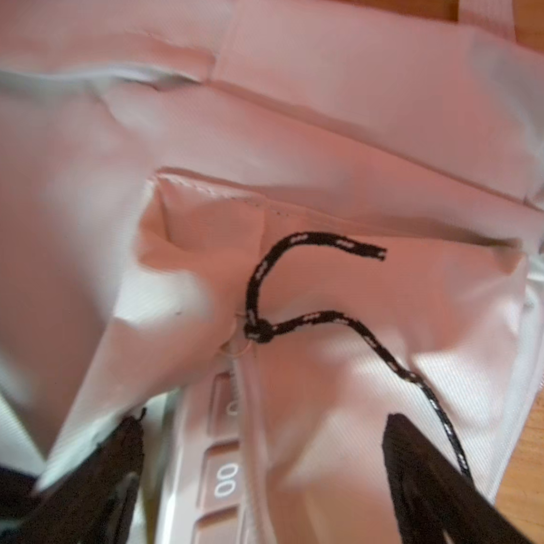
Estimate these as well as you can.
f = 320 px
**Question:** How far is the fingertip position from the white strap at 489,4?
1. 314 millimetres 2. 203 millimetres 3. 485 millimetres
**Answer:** 2.

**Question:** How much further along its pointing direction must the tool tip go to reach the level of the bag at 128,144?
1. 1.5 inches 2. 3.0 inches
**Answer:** 2.

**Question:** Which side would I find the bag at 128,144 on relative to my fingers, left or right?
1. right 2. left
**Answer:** 2.

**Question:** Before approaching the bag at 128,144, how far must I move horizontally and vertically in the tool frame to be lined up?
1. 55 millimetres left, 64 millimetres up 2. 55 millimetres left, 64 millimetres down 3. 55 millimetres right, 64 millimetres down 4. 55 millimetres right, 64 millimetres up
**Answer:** 1.

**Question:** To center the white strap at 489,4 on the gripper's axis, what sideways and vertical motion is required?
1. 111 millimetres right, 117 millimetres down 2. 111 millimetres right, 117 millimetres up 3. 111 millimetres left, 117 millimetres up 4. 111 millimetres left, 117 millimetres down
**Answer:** 2.

